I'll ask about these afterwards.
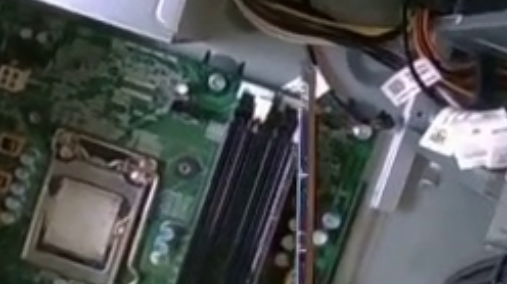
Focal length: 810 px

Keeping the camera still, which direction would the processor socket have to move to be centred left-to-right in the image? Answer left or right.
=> right
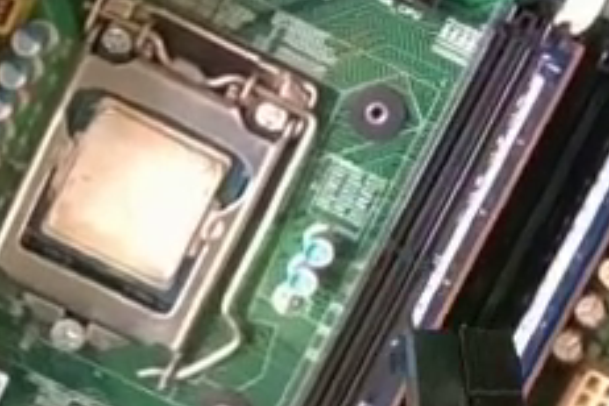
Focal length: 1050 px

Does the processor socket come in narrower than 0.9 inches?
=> No
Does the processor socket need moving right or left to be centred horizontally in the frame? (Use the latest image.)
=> right
